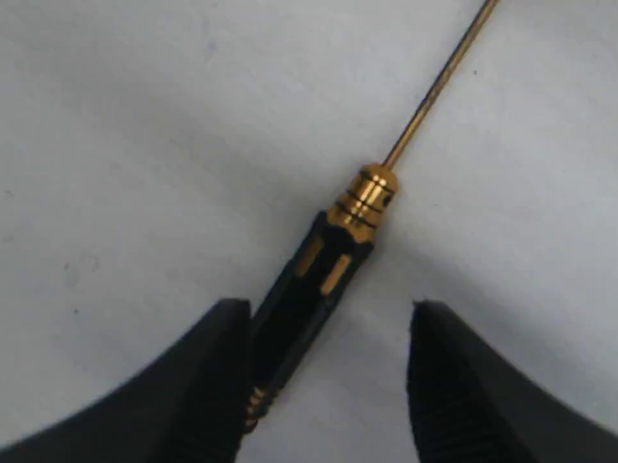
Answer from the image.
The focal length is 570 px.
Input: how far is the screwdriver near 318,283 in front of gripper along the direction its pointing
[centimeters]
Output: Roughly 4.0 centimeters ahead of the tips.
